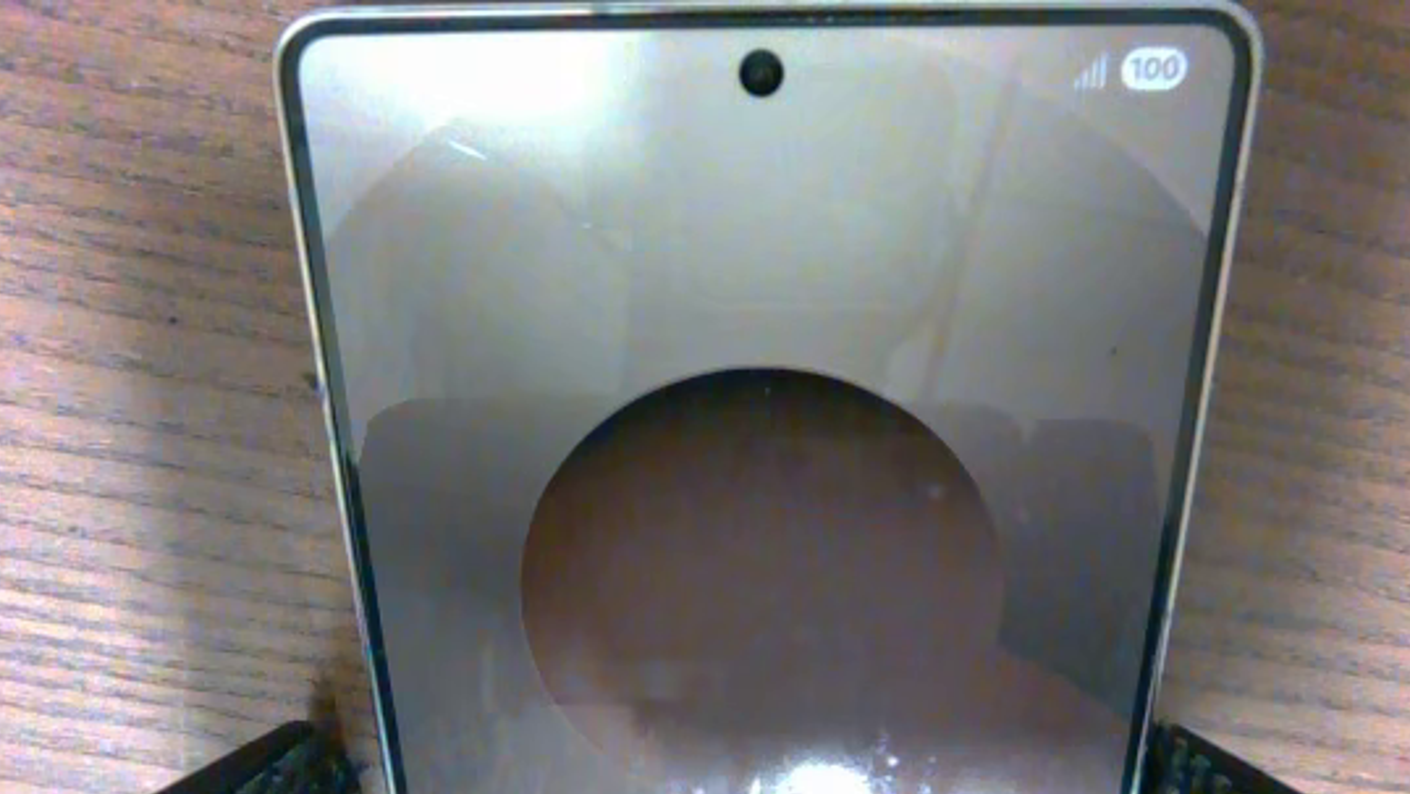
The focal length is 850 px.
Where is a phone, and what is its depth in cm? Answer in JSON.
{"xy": [766, 263], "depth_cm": 7.6}
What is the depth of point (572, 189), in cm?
7.4
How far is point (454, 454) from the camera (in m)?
0.08
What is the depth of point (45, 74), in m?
0.07
